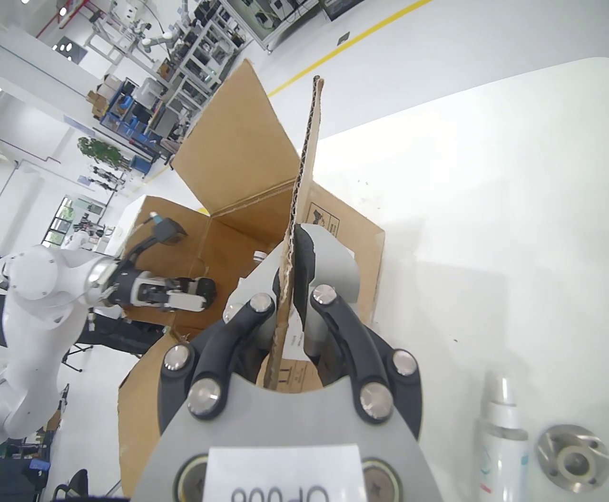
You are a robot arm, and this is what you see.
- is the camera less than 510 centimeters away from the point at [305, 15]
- Yes.
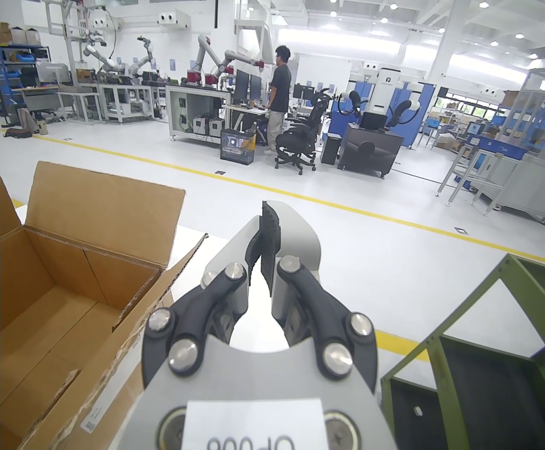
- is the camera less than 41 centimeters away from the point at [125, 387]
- Yes.
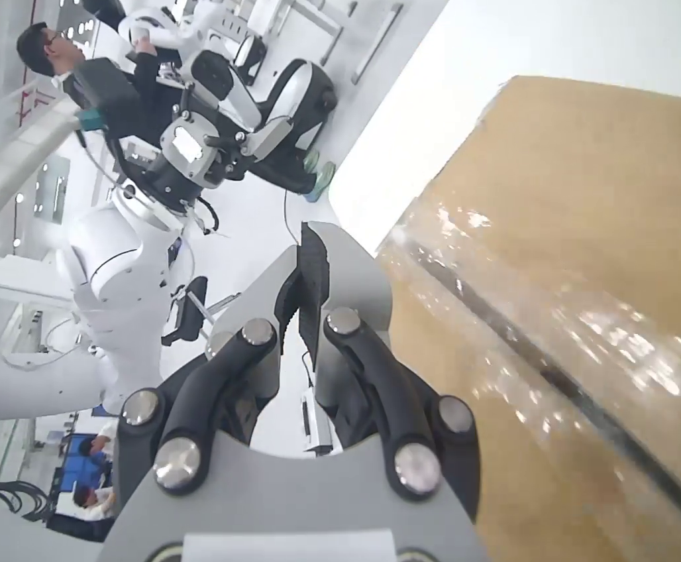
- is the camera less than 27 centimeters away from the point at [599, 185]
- Yes.
